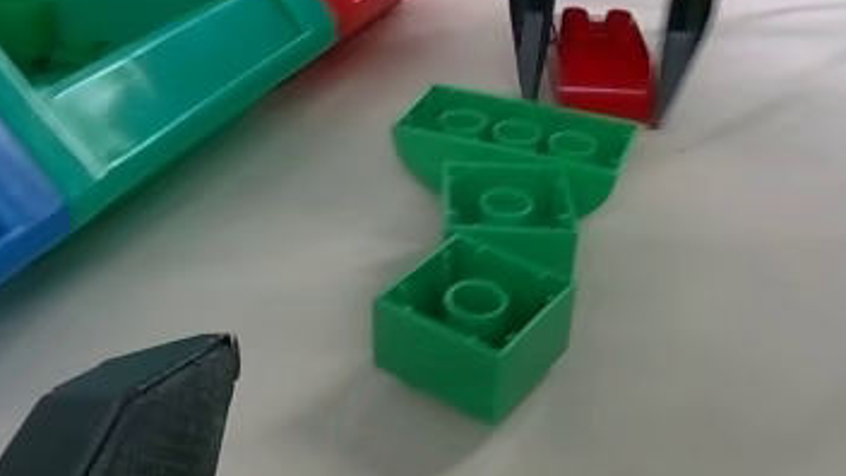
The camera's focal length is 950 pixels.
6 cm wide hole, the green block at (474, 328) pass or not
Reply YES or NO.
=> YES
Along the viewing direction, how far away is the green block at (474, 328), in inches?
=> About 7.7 in.
